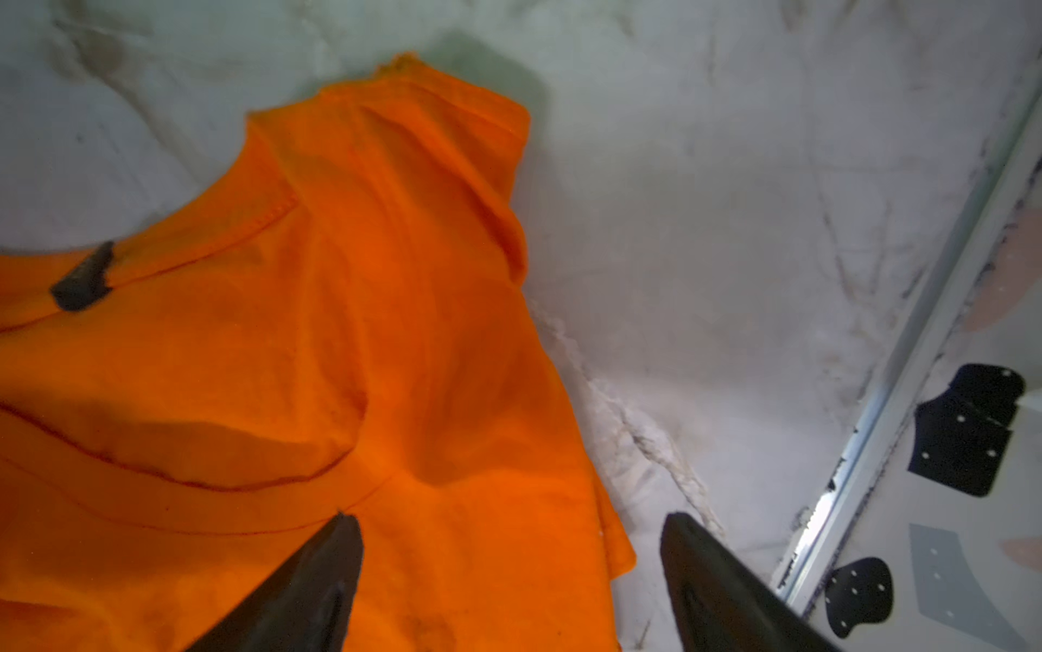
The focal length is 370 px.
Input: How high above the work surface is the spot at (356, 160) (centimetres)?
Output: It's 1.9 centimetres up.
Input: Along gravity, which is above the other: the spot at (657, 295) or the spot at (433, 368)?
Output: It's the spot at (433, 368).
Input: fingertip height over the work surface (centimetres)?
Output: The drop is 4.5 centimetres.
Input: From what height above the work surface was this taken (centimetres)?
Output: It's 12.5 centimetres up.
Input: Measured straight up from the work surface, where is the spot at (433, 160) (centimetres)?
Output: Its height is 1.6 centimetres.
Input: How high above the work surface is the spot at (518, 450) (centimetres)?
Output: It's 1.6 centimetres up.
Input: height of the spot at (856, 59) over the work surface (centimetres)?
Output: Its height is 0.0 centimetres.
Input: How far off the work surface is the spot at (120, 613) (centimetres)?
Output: Its height is 1.9 centimetres.
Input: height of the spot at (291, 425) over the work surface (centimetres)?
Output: Its height is 1.8 centimetres.
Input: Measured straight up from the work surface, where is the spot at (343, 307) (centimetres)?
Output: Its height is 1.6 centimetres.
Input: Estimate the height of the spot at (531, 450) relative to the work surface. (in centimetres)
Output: Its height is 1.6 centimetres.
